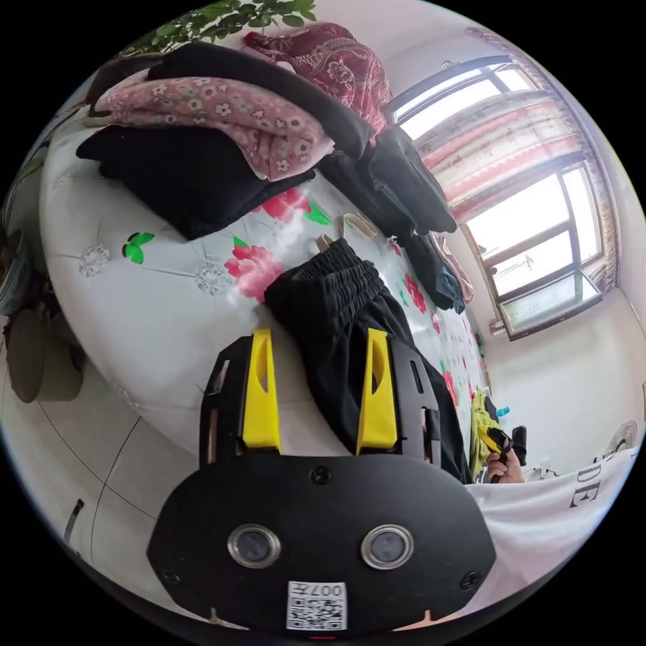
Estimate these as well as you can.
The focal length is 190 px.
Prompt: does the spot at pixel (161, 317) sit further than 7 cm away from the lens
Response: Yes.

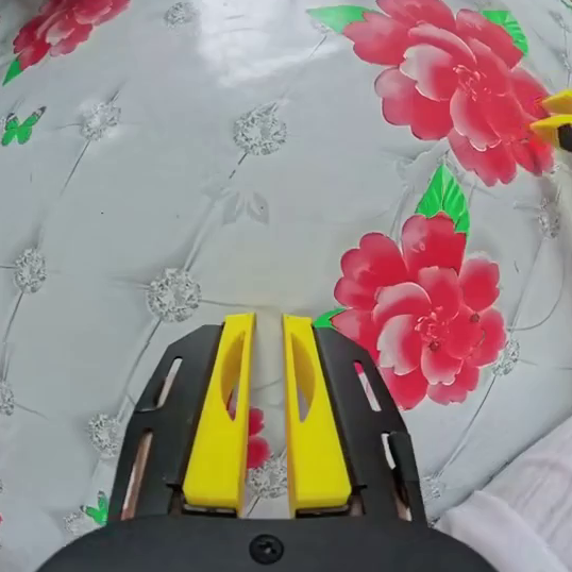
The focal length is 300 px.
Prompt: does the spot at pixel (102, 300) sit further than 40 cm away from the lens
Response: No.

